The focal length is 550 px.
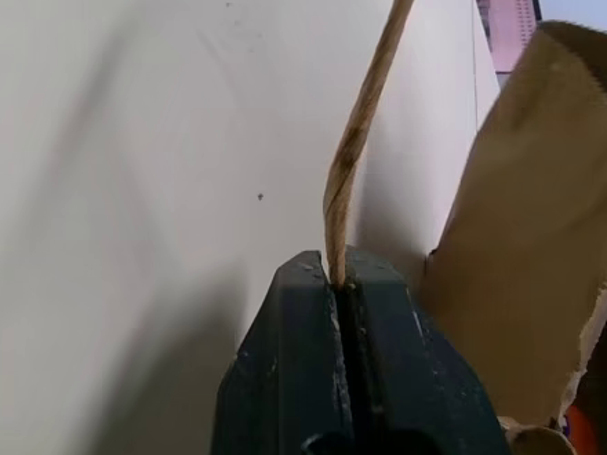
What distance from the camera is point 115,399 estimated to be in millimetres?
83

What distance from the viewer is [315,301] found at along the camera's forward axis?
73mm

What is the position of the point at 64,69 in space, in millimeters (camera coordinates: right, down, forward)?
(-38, -25, 83)

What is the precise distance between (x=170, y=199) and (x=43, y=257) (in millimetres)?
28

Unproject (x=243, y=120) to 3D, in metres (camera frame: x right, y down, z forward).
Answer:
(-0.014, -0.025, 0.128)

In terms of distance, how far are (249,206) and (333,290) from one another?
0.050m

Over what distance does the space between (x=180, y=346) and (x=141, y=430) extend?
0.051ft

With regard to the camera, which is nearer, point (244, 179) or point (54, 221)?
point (54, 221)

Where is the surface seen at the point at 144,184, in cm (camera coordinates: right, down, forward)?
(-2.8, -0.8, 9.5)

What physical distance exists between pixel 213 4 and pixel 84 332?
8.2 cm

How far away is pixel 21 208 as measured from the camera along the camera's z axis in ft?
0.243

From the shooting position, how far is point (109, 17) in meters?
0.093

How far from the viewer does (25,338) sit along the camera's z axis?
0.073 metres

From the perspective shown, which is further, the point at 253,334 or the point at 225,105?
the point at 225,105

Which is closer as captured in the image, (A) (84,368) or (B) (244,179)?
(A) (84,368)

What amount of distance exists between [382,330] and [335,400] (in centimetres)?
1.3

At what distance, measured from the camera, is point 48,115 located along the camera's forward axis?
0.080m

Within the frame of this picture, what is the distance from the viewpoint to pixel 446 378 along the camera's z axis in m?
0.067

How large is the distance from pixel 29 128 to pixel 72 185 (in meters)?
0.010

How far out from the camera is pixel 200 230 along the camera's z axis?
10.6 centimetres

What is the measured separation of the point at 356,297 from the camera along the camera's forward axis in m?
0.076
